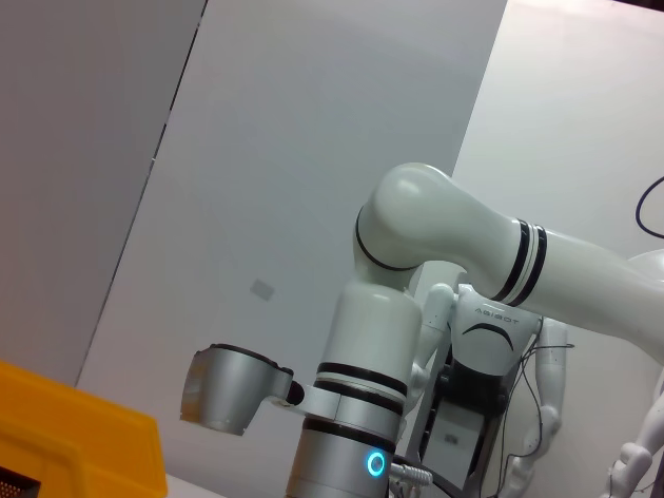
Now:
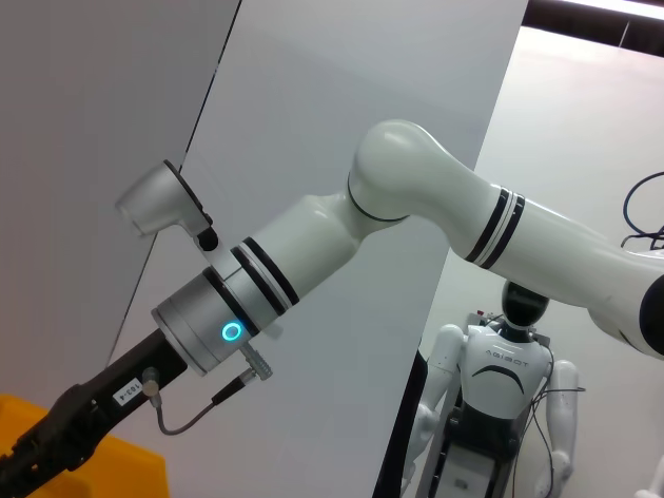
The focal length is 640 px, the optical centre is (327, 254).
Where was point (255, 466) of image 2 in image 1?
[248, 426]
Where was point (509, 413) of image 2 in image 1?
[499, 369]
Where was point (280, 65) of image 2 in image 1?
[267, 16]
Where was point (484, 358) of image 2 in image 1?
[474, 316]
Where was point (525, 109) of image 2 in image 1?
[517, 64]
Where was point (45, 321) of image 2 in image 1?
[31, 283]
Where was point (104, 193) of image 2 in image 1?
[87, 151]
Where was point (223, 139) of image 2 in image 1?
[210, 95]
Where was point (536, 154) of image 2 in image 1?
[528, 111]
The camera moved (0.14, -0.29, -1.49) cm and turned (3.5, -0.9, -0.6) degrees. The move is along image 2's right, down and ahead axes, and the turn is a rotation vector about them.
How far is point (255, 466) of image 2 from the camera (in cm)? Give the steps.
Match in image 1: (248, 426)
Lens distortion: small
Corrected for the turn = (248, 426) rotated by (-3.5, 0.9, 0.6) degrees = (255, 468)
Parallax in y = 468 − 466 = 2 px, too small to triangulate
Depth ≈ 87.6 cm
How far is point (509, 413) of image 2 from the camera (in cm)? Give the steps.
Match in image 1: (499, 369)
Lens distortion: small
Corrected for the turn = (499, 369) rotated by (-3.5, 0.9, 0.6) degrees = (511, 412)
Parallax in x = 511 − 509 = 2 px, too small to triangulate
Depth ≈ 236.9 cm
